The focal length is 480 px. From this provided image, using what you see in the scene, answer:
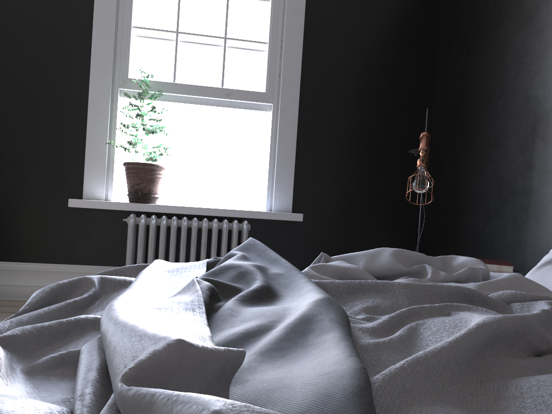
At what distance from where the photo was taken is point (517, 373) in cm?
91

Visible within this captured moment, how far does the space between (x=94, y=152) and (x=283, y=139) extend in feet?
5.44

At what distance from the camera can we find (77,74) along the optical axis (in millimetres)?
4216

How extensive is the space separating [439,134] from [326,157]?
1.11 metres

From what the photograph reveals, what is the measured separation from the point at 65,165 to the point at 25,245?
0.78m

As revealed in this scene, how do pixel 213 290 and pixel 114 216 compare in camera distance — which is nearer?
pixel 213 290

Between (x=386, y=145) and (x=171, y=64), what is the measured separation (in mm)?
2170

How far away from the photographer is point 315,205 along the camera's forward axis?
15.1 ft

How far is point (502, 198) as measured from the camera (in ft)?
11.8

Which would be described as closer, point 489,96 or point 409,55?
point 489,96

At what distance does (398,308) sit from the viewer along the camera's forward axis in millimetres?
1340

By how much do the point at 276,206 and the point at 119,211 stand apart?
4.63 feet

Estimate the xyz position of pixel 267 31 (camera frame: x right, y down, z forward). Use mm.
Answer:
(-82, -1700, 4393)

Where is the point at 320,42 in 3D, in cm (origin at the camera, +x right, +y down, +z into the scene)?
(42, -166, 456)

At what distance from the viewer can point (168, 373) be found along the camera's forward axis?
20.2 inches

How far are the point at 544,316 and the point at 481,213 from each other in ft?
9.40

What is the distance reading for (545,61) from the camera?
323 cm

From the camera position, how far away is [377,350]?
0.92 m

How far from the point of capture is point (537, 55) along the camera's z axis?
331cm

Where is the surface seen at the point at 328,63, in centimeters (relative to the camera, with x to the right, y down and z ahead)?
(50, -147, 458)

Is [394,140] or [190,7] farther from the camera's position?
[394,140]

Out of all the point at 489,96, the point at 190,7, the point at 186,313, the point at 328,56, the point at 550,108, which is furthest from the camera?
the point at 328,56

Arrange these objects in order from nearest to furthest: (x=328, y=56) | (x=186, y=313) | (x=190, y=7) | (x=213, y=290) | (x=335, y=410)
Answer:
(x=335, y=410), (x=186, y=313), (x=213, y=290), (x=190, y=7), (x=328, y=56)
